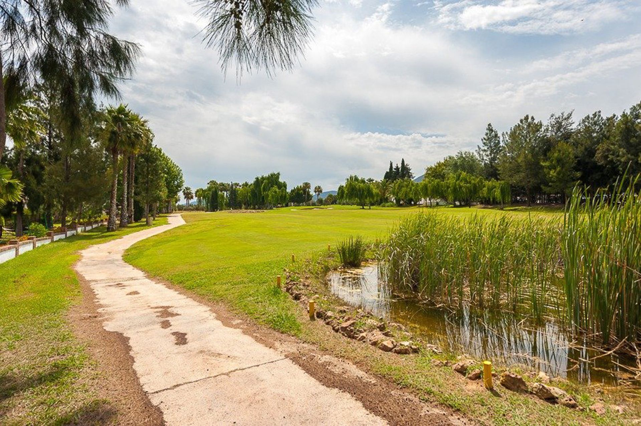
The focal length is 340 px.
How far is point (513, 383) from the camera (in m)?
4.109
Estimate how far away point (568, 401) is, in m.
3.771
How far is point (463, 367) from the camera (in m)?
4.633
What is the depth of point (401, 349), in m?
5.281
